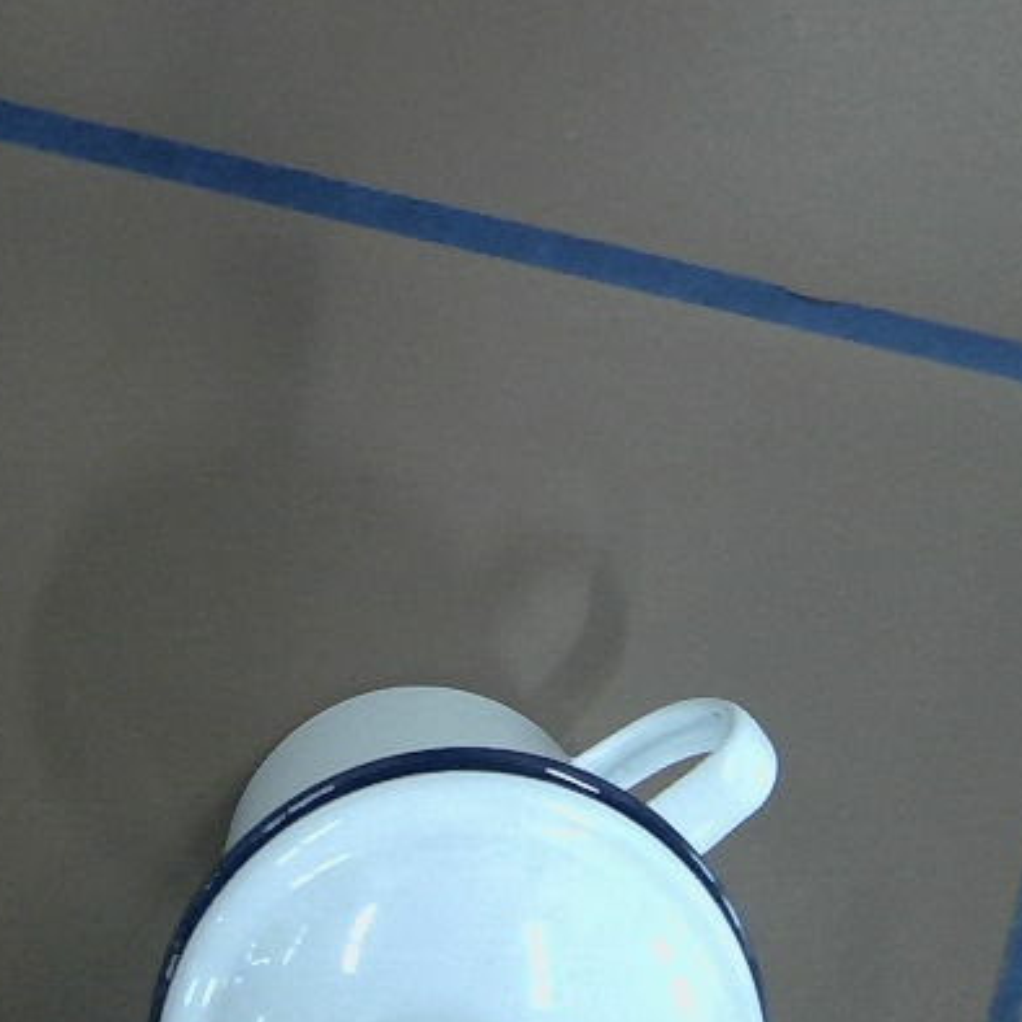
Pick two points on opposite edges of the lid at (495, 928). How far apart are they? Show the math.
True size ≈ 9.7 cm
Endpoints: (180, 928), (740, 928)
Size in pixels = 740 − 180 = 560 px
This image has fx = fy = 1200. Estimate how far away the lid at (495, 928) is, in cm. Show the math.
Depth = focal length × true size ÷ size in pixels = 1200 × 9.7 ÷ 560 = 20.8 cm
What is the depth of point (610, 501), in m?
0.307
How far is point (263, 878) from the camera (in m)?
0.201
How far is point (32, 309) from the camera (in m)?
0.299
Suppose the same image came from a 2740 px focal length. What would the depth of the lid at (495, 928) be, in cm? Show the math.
Depth = focal length × true size ÷ size in pixels = 2740 × 9.7 ÷ 560 = 47.5 cm
